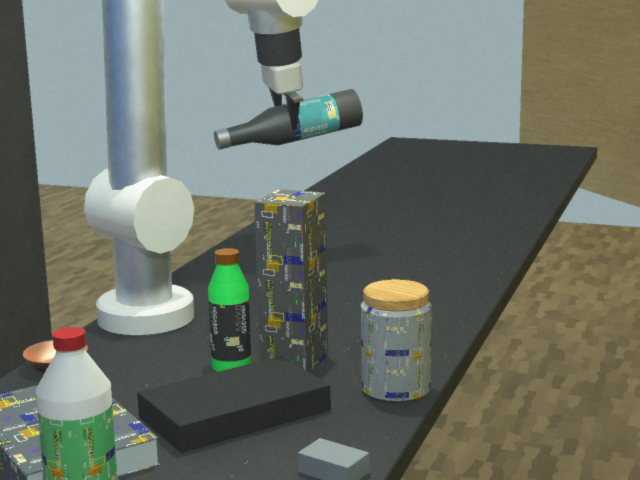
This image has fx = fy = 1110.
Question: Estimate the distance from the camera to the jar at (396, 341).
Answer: roughly 4.1 ft

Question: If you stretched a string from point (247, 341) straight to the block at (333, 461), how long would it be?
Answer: roughly 1.0 ft

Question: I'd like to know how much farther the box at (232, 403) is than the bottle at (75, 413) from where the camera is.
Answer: roughly 0.7 ft

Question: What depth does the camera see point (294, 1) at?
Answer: roughly 5.2 ft

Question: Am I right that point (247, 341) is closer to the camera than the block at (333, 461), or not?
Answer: no

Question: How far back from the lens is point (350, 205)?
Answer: roughly 7.3 ft

